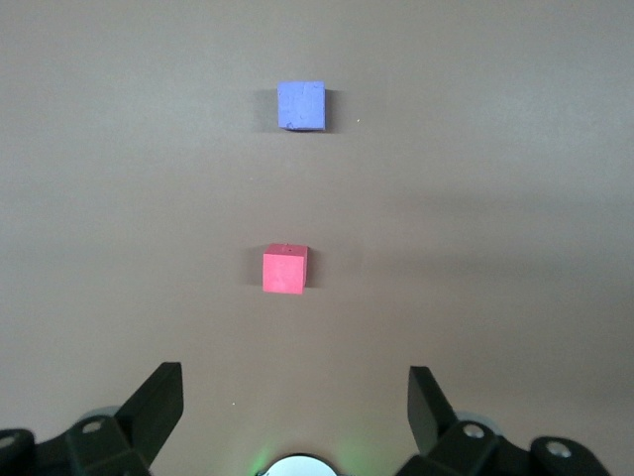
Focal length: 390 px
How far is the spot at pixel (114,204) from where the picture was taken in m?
0.616

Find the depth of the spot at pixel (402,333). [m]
0.642

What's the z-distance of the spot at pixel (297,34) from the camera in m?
0.543

